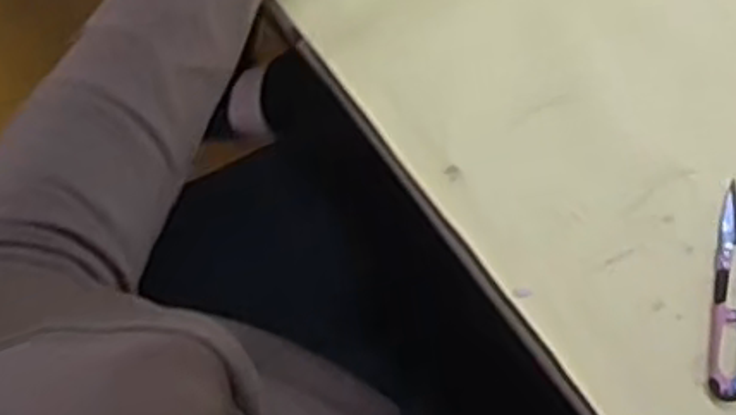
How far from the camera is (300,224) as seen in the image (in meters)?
0.591

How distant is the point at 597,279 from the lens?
1.516 feet

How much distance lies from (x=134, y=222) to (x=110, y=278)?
24 millimetres

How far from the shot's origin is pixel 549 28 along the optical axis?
48.5 cm

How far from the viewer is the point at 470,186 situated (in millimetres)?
473

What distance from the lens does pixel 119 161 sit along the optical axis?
42.4cm

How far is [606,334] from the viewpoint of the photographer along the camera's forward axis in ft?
1.499

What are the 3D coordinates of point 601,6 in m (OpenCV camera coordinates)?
(0.118, -0.102, 0.484)

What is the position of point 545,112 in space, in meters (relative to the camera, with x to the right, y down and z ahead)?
(0.088, -0.046, 0.480)

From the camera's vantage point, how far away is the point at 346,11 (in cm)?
49.0

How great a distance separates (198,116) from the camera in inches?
17.53

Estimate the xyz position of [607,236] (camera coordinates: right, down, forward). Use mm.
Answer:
(115, 14, 466)

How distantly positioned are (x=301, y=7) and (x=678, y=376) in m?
0.253

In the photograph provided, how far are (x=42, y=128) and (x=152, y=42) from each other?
5.5 centimetres

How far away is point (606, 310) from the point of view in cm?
45.9
